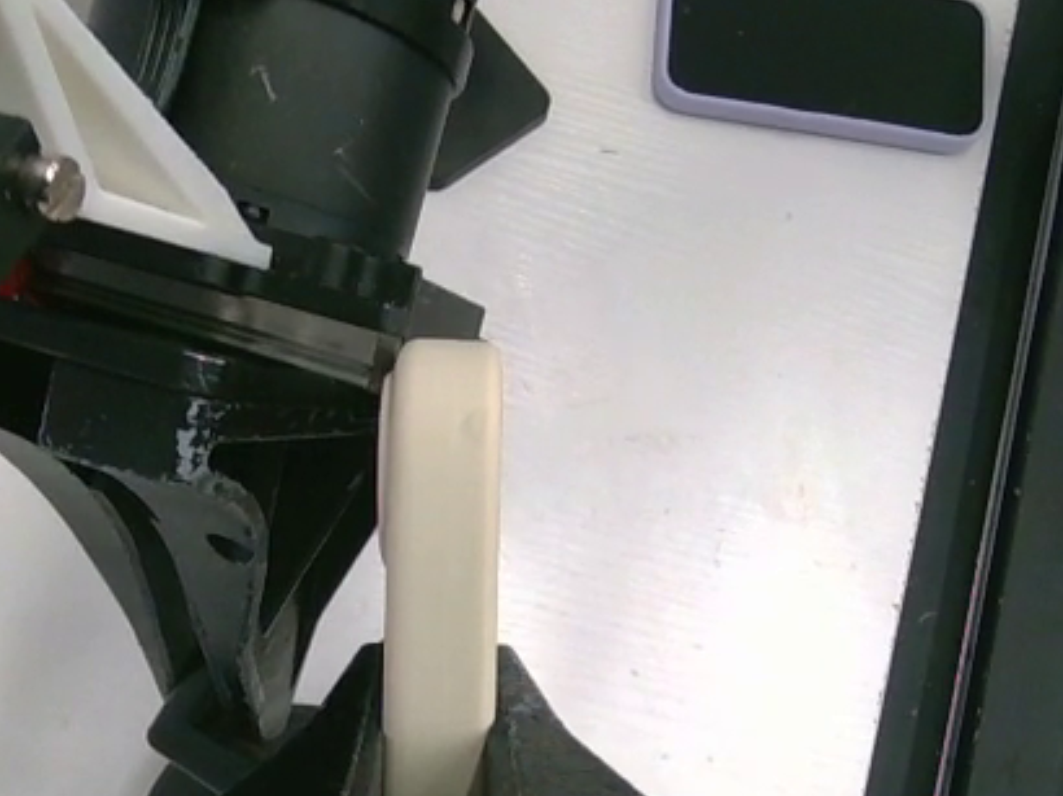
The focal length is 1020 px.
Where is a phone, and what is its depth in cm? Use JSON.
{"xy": [766, 47], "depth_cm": 44.9}
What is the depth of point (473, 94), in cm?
43.7
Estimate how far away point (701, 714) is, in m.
0.40
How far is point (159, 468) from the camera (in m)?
0.12
